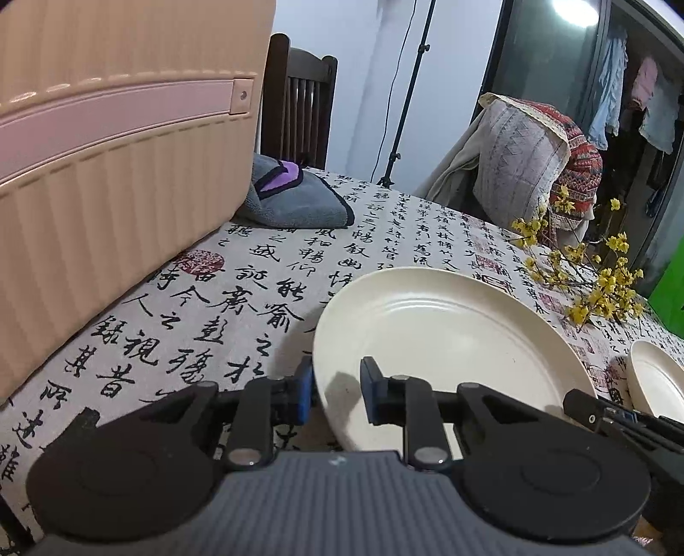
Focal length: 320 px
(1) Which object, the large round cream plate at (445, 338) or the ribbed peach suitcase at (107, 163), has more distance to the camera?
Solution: The large round cream plate
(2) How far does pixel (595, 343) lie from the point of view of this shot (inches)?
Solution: Roughly 10.6 inches
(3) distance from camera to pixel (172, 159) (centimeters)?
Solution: Roughly 17.3 centimeters
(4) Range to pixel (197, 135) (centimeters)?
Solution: Roughly 18.5 centimeters
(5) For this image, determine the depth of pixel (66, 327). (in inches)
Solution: Roughly 5.1 inches
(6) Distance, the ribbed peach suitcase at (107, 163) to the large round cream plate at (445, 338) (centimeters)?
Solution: Roughly 23.8 centimeters
